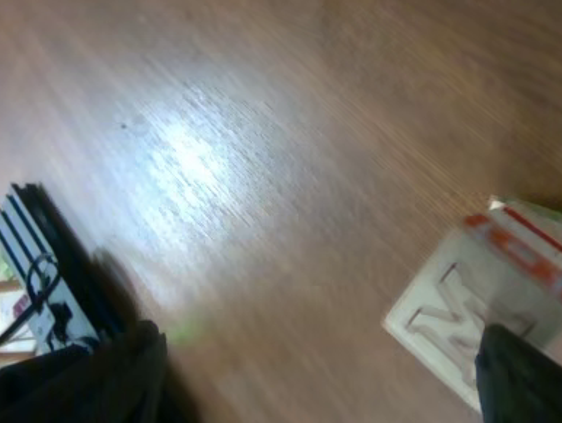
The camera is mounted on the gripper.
### Which way is the pale wooden block at pixel (482, 305) from the fingertips, left or right, and how far?
right 3.7 cm

### in gripper frame, up/down to the pale wooden block at pixel (482, 305)?
up 0.1 cm

### How far forward until the jaws are level with the pale wooden block at pixel (482, 305)?
1.2 cm

